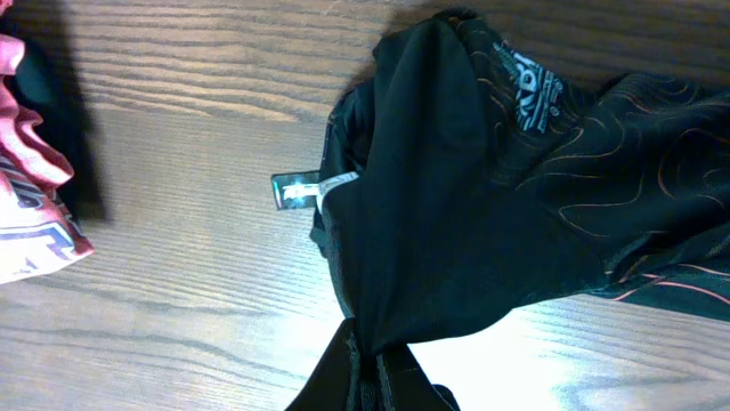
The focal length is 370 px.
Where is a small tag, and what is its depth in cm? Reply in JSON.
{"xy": [294, 186], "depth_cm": 31.0}
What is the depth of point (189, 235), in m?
0.343
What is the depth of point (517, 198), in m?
0.259
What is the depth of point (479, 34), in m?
0.244
